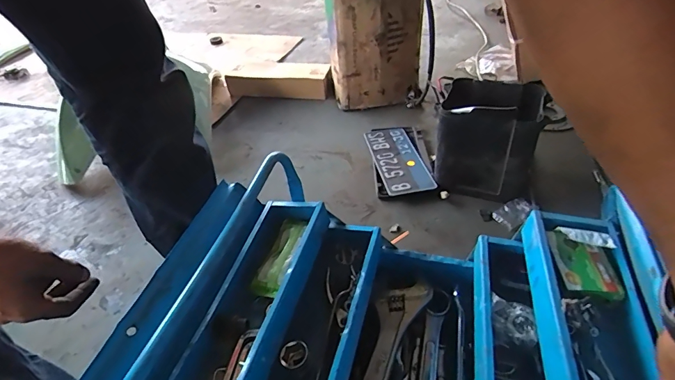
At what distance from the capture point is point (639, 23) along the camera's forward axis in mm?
175

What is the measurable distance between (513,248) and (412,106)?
68.8 cm

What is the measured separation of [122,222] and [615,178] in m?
0.975

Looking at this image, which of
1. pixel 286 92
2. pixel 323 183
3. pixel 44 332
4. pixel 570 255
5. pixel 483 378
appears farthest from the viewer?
pixel 286 92

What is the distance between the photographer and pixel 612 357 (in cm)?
43.4

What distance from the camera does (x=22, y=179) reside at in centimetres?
108.5

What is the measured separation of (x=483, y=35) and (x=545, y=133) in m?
0.702

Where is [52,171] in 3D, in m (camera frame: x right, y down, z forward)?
(-0.815, -0.053, 1.122)

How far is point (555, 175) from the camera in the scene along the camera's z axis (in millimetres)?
910

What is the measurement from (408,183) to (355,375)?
0.452 m

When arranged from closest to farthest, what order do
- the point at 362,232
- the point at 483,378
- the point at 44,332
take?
the point at 483,378 → the point at 362,232 → the point at 44,332

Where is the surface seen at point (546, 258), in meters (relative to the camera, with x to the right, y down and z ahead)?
(0.247, 0.081, 0.463)

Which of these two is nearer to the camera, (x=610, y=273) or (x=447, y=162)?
(x=610, y=273)

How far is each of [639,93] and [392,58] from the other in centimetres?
99.7

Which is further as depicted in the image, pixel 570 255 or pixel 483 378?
pixel 570 255

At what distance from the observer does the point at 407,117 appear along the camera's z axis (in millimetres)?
1163

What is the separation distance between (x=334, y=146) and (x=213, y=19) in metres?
1.581

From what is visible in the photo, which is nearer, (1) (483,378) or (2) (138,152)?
(1) (483,378)

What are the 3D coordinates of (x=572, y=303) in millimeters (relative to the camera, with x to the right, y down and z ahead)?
(250, 121, 417)

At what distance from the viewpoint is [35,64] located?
5.745 ft

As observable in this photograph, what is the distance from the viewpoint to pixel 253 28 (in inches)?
77.23

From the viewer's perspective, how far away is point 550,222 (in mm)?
504

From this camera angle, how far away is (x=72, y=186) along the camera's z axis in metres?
1.031
